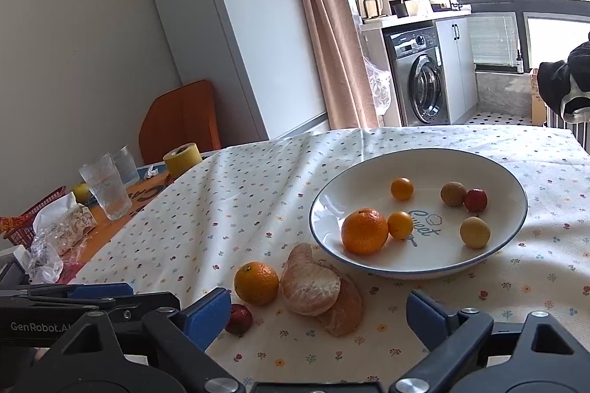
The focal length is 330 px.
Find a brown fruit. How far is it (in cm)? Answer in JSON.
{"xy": [309, 285], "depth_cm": 24.4}
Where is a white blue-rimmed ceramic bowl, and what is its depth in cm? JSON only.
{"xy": [435, 252], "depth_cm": 27.3}
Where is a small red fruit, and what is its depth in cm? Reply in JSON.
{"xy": [239, 325], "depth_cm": 25.2}
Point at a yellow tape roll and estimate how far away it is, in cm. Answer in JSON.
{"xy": [183, 158], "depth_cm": 63.7}
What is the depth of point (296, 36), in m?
1.14
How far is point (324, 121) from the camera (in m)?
1.34
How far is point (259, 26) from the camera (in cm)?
101.7
